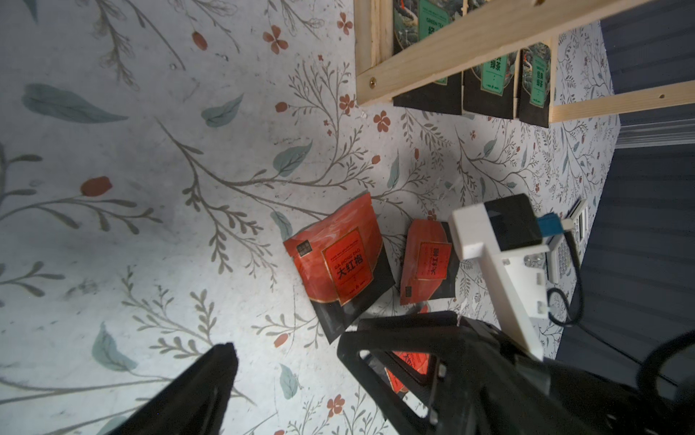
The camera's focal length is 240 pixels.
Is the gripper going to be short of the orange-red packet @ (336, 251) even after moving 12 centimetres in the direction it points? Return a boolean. False
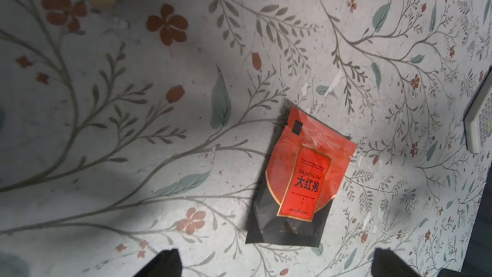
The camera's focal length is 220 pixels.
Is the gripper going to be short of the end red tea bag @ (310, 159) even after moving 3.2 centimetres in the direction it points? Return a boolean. True
